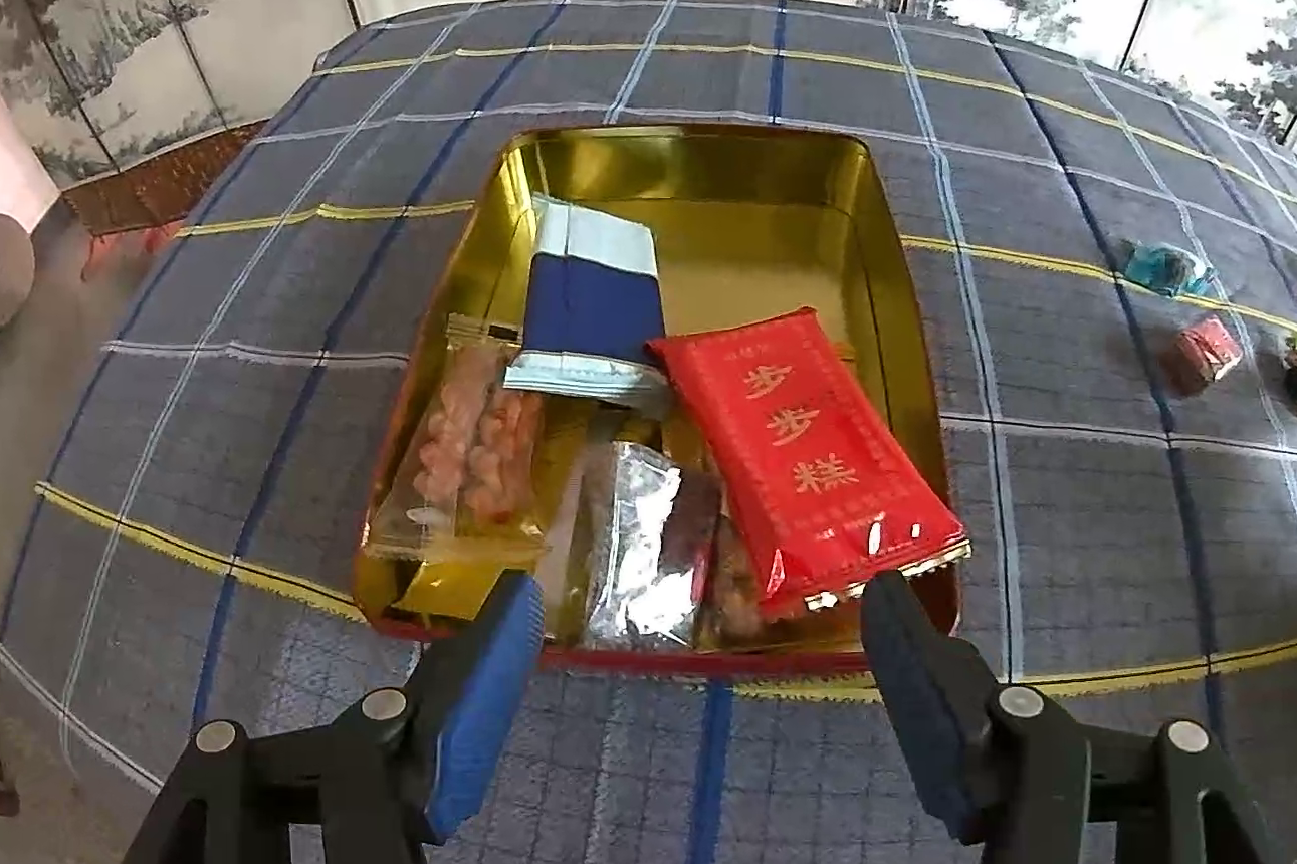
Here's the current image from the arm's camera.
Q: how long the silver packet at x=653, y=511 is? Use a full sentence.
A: In real life, the silver packet at x=653, y=511 is about 0.055 m long.
